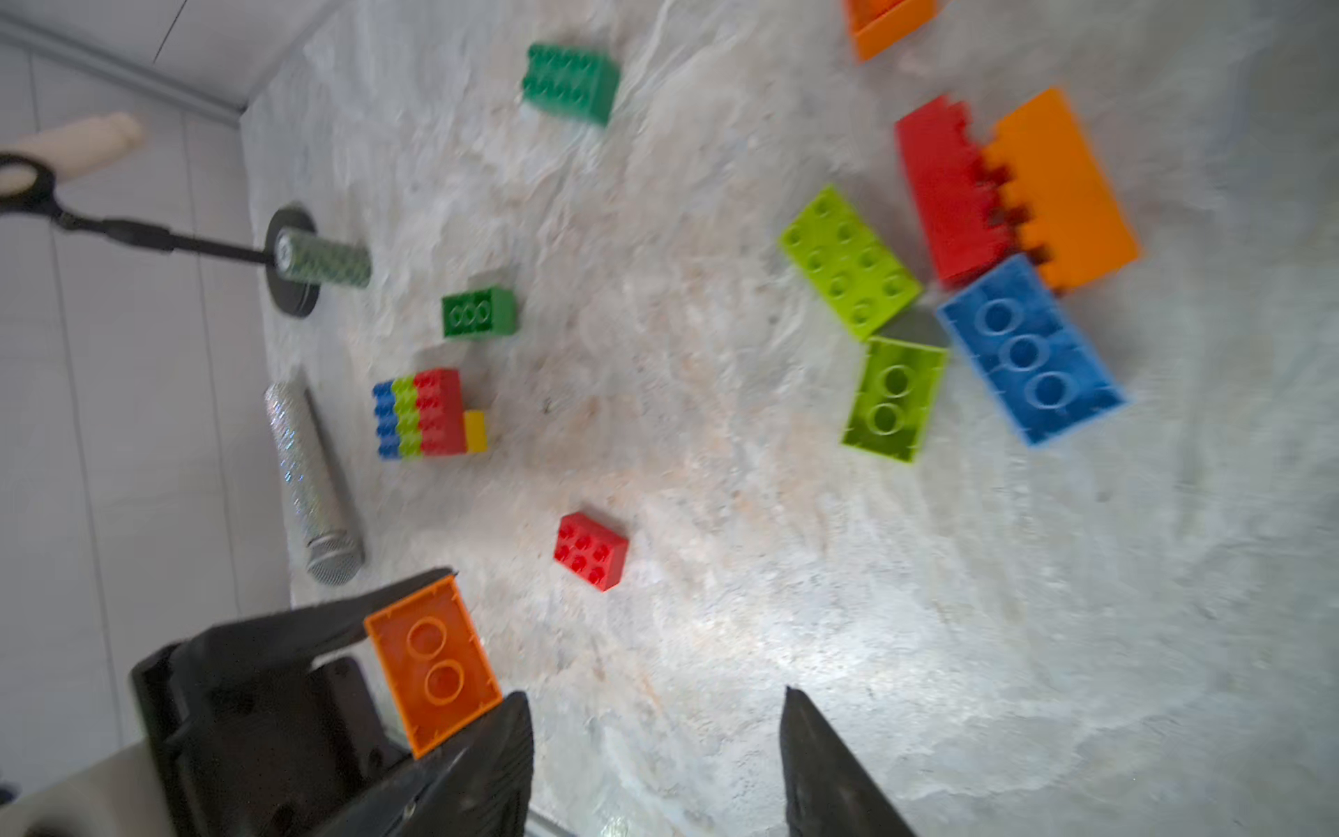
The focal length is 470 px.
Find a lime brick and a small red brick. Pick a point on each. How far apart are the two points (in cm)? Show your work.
Lime brick: pixel (846, 261), depth ~ 21.5 cm
Small red brick: pixel (590, 551), depth ~ 32.3 cm
Gap across the image ~ 19.7 cm
Depth gap = 32.3 - 21.5 = 10.8 cm
Total distance = sqrt(gap across the image**2 + depth gap**2) = sqrt(19.7**2 + 10.8**2) = 22.5 cm
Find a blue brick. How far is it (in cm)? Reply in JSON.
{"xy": [1029, 347], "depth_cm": 18.4}
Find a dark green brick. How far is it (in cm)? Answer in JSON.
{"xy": [570, 81], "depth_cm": 29.8}
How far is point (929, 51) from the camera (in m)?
0.211
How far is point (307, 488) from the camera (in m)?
0.528
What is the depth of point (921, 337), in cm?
21.7
